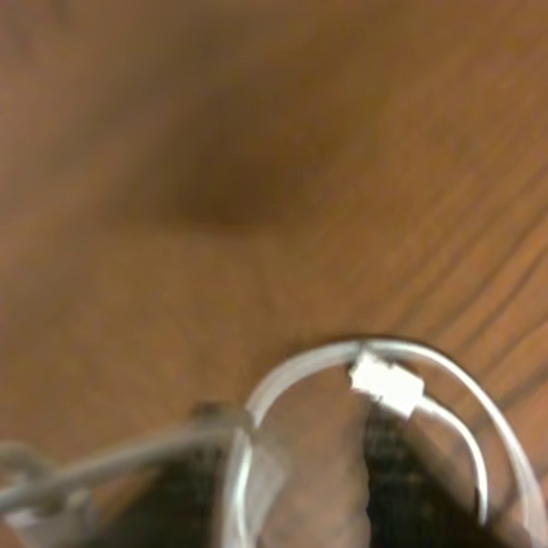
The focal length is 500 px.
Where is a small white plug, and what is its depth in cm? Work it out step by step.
Location: (382, 379)
Opposite edges: (353, 364), (419, 402)
Size in pixels = sqrt((419 - 353)^2 + (402 - 364)^2) = 76 px
Actual size: about 3.1 cm
Distance from the camera = focal length * actual size / size in pixels = 500 * 3.1 / 76 = 20.4 cm
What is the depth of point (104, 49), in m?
0.23
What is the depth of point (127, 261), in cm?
21.3
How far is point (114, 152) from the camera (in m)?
0.22
